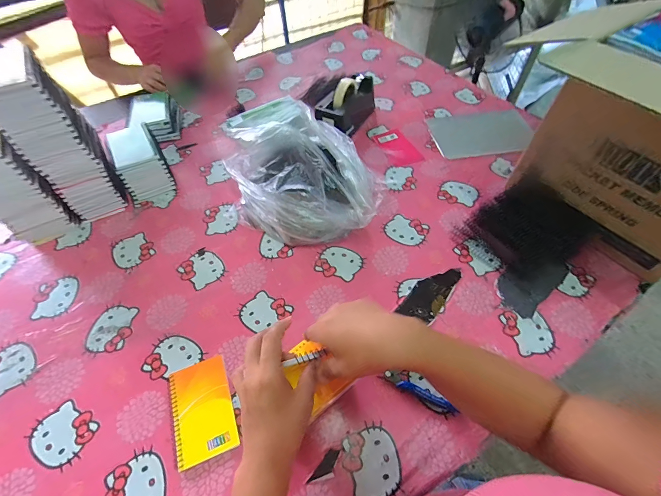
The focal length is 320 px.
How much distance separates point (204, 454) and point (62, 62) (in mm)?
1654

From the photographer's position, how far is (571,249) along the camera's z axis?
589 millimetres

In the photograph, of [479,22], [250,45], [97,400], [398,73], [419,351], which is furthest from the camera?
[479,22]

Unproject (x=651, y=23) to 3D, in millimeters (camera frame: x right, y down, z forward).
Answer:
(499, -350, 493)

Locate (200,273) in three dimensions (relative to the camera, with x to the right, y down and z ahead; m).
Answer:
(-0.244, 0.047, 0.597)

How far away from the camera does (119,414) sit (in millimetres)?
462

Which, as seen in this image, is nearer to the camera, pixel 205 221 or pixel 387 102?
pixel 205 221

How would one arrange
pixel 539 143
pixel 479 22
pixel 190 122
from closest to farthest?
pixel 539 143 → pixel 190 122 → pixel 479 22

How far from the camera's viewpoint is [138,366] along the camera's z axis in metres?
0.500

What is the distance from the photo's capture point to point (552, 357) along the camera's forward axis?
49.0 centimetres

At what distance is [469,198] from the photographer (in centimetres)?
68.7

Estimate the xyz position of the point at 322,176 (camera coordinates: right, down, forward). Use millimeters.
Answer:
(-15, -122, 537)

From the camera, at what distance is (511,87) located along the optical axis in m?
2.228

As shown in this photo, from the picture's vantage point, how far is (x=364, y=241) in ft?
2.074

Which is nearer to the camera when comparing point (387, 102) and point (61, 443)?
point (61, 443)

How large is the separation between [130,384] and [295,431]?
0.337 metres

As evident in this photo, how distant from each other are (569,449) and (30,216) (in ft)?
2.845

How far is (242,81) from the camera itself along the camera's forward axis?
109.0 centimetres

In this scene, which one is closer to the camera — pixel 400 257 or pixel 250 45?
pixel 400 257

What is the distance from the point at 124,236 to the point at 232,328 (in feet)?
1.074

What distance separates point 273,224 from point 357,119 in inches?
16.71

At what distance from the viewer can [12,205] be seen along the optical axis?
1.832 feet

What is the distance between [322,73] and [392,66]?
236mm
